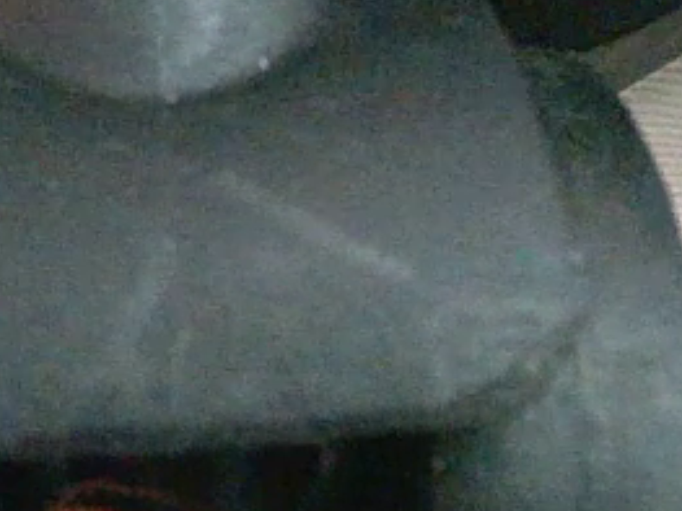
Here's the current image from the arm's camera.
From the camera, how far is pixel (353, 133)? 4.9 centimeters
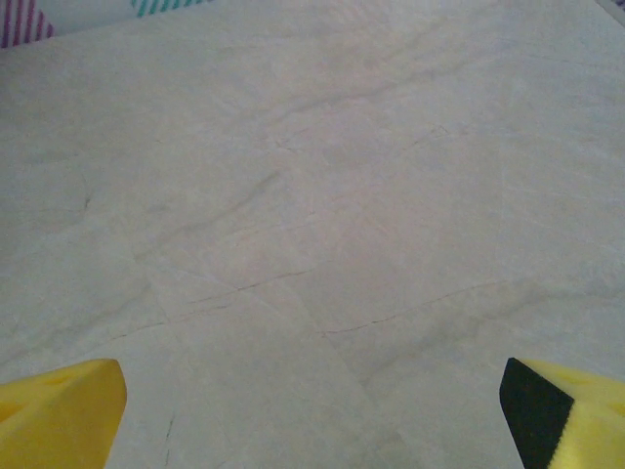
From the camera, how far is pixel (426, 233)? 19.0 centimeters
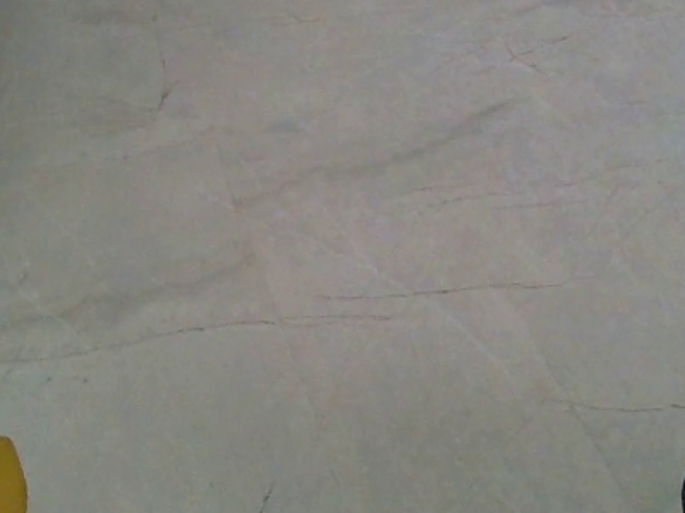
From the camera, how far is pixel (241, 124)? 23.2 centimeters
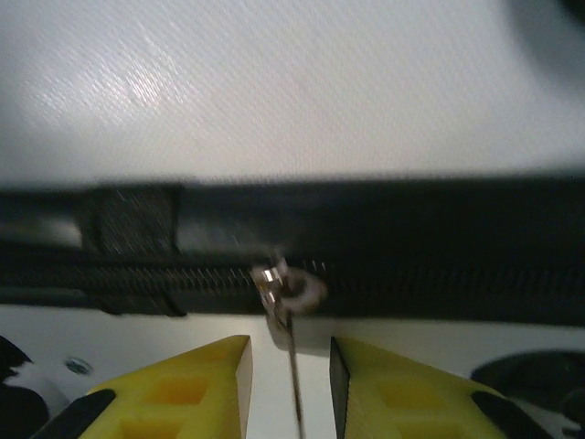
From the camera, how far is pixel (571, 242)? 6.4 centimeters
